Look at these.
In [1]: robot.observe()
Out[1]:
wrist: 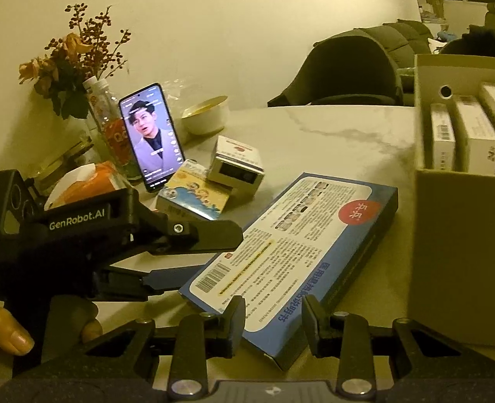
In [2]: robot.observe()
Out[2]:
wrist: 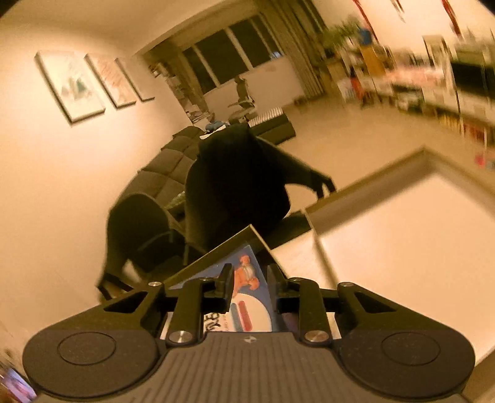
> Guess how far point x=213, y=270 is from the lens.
approx. 8.9 inches
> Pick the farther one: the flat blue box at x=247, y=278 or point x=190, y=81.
point x=190, y=81
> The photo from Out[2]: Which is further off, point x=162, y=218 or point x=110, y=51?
point x=110, y=51
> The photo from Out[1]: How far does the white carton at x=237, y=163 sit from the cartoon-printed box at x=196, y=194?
approx. 2.2 inches
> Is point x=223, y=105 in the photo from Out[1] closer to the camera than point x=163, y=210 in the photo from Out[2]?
yes
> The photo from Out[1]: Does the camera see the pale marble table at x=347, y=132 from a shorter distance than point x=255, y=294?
no
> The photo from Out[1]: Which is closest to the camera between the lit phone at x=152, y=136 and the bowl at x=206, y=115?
the lit phone
